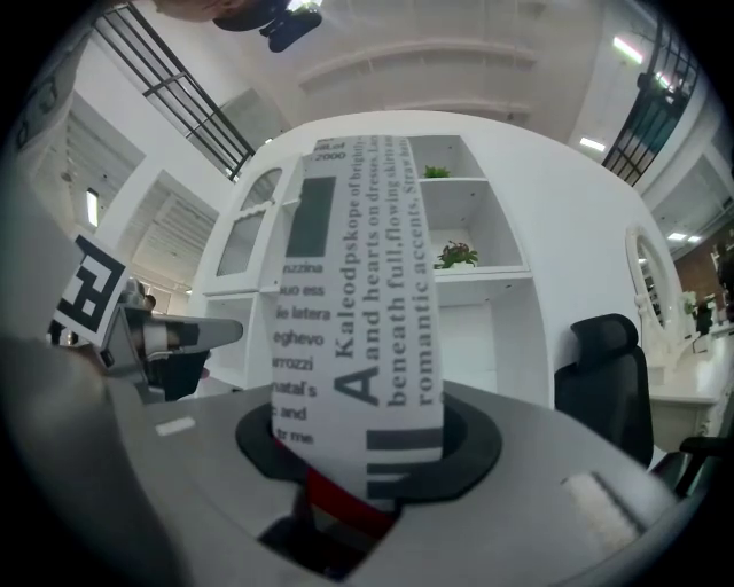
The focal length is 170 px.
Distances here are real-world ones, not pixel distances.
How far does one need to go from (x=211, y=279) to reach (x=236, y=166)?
229.5cm

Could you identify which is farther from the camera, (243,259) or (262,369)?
(243,259)

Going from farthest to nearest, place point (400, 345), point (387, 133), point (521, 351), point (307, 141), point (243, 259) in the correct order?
point (307, 141) > point (387, 133) > point (243, 259) > point (521, 351) > point (400, 345)

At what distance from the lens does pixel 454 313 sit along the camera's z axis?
21.17 inches

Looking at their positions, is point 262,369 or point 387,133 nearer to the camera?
point 262,369

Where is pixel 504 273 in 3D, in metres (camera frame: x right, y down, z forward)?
(0.292, -0.035, 0.319)

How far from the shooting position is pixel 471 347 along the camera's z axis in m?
0.492

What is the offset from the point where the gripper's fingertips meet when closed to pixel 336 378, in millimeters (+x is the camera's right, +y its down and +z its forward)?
(-6, -19, -46)

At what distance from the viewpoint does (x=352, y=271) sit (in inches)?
2.84

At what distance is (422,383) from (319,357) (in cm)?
4.1

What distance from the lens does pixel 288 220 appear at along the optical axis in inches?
22.23

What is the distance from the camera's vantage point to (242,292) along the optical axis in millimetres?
436

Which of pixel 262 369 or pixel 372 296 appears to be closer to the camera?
pixel 372 296

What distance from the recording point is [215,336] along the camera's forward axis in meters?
0.136

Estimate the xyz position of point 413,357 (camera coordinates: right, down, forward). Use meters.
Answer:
(0.017, 0.026, 0.062)

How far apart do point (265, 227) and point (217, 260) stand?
0.239m

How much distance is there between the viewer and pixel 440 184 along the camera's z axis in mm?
444

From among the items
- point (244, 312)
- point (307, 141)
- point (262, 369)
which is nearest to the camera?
point (262, 369)

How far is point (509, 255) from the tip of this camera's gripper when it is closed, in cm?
46.9

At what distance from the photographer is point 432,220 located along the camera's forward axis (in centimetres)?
60.2

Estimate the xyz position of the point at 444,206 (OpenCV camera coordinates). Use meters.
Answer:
(0.255, -0.282, 0.529)

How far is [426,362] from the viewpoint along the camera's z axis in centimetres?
6.1

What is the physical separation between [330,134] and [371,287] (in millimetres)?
1867

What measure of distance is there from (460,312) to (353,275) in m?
0.563

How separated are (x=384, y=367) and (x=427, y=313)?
0.027m

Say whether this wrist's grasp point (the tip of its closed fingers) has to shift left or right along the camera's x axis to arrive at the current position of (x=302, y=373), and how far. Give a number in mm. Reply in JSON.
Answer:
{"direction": "left", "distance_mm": 19}

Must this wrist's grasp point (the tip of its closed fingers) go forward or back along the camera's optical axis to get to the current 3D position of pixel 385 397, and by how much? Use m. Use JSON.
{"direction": "back", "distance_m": 0.048}
